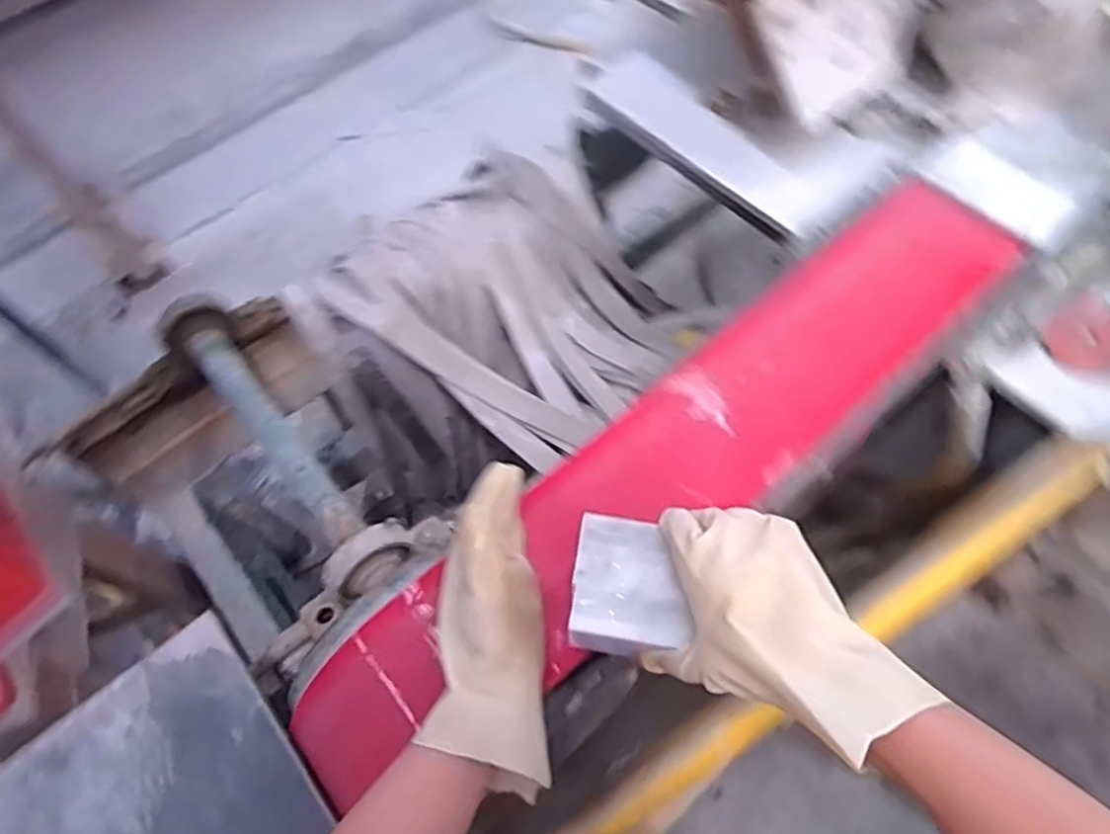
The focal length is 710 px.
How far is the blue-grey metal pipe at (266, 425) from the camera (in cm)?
82.8
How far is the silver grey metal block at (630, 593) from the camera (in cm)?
46.3
